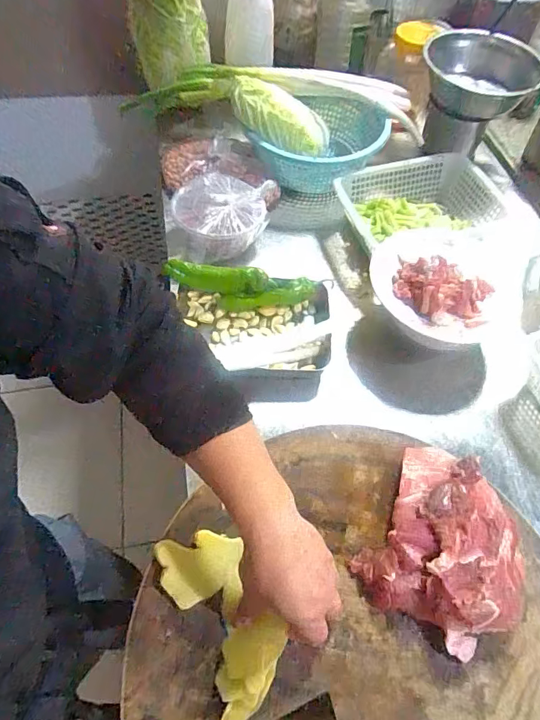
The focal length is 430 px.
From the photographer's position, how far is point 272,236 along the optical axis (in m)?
0.856

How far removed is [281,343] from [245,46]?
2.993ft

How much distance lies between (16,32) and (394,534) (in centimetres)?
131.7

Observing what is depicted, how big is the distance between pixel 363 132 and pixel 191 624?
3.290 feet

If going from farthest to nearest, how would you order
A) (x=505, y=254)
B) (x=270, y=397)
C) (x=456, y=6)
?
1. (x=456, y=6)
2. (x=505, y=254)
3. (x=270, y=397)

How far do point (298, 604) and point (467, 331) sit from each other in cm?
46.7

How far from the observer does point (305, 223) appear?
2.960 feet

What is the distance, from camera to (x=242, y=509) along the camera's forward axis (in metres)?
0.356

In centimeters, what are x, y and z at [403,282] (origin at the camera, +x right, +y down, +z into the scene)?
(21.3, -12.1, 66.6)

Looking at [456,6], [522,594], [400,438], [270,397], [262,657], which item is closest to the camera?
[262,657]

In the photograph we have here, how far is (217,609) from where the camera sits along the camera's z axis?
428mm

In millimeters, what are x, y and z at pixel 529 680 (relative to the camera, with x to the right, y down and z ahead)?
(258, 318, 395)

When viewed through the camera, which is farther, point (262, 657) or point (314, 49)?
point (314, 49)

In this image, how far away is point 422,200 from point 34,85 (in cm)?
98.7

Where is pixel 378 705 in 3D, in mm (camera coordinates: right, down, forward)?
(104, 329, 389)

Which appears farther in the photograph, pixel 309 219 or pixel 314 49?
pixel 314 49

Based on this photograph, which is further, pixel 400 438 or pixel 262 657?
pixel 400 438

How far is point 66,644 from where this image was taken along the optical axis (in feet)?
1.303

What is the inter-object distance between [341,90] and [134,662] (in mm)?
1003

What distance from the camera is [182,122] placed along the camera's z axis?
3.230 feet

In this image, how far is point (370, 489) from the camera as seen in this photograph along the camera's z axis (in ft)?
1.661

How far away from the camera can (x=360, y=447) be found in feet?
1.751

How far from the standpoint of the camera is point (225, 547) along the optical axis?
1.508 feet
